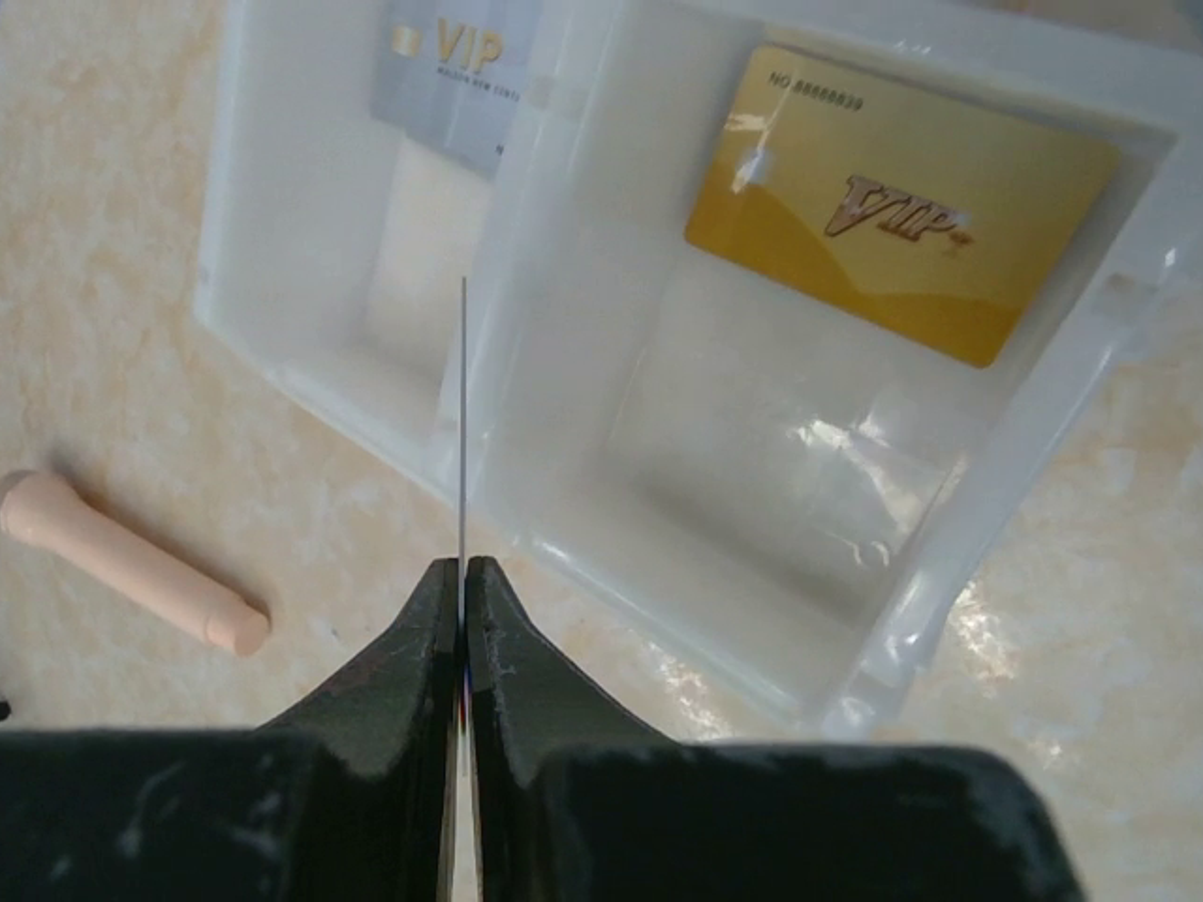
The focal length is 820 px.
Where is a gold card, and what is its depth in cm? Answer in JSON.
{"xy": [899, 198], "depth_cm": 19.9}
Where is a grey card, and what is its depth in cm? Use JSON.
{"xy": [455, 42], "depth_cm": 25.6}
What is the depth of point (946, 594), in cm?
16.3
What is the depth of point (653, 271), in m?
0.246
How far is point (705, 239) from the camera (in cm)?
23.1
